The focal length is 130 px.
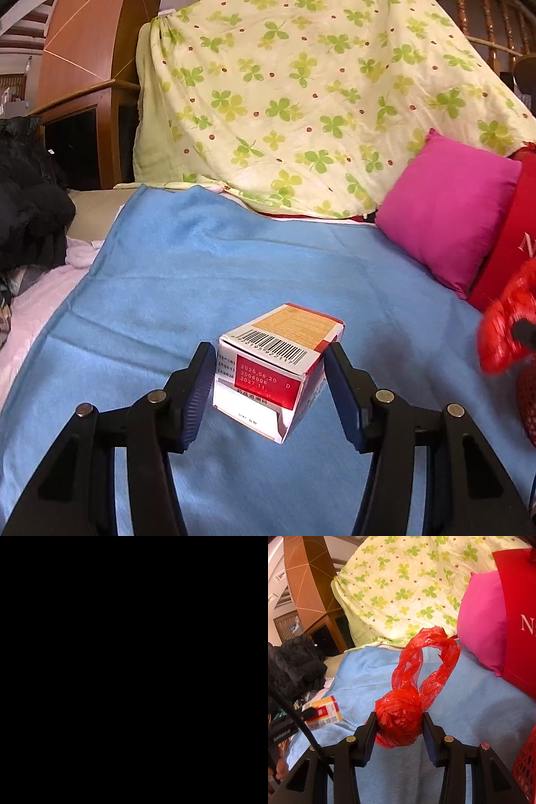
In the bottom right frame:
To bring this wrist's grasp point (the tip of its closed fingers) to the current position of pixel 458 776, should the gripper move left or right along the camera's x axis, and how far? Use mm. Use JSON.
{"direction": "right", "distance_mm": 30}

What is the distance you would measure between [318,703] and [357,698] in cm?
23.1

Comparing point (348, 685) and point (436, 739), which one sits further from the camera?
point (348, 685)

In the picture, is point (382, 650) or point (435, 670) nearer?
point (435, 670)

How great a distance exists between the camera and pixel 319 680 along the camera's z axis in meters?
0.686

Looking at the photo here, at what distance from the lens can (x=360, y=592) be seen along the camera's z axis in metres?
0.857

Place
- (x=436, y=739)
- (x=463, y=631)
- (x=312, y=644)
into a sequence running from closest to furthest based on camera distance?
1. (x=436, y=739)
2. (x=463, y=631)
3. (x=312, y=644)

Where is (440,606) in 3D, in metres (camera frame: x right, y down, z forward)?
(0.262, -0.432, 0.756)

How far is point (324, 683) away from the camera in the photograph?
70.4cm

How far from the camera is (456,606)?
693 mm

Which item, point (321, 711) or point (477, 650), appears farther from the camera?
point (477, 650)

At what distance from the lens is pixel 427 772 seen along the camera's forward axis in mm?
159

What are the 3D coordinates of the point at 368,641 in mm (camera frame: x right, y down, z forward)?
(-283, -245, 1054)

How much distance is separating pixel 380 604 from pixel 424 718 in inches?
37.63

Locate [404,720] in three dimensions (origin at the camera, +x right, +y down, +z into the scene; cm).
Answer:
(0.2, 4.0, 9.7)

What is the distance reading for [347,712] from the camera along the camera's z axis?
0.380 meters

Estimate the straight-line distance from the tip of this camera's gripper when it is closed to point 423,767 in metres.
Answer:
0.134

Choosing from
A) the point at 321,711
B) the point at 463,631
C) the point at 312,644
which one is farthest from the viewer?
the point at 312,644

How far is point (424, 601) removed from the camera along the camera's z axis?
78.8cm

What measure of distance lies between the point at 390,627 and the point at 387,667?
371mm

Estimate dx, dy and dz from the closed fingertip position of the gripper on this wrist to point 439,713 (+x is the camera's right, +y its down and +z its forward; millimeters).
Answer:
(88, 48, 138)

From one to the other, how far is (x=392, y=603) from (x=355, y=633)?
43.3cm

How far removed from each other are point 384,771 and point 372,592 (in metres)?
1.057

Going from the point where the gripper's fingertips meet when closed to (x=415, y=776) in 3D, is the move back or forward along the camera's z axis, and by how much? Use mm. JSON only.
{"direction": "forward", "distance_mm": 33}

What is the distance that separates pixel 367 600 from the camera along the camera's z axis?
87.3 cm

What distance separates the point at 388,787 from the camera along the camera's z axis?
14.9 centimetres

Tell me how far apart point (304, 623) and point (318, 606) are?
28.3 cm
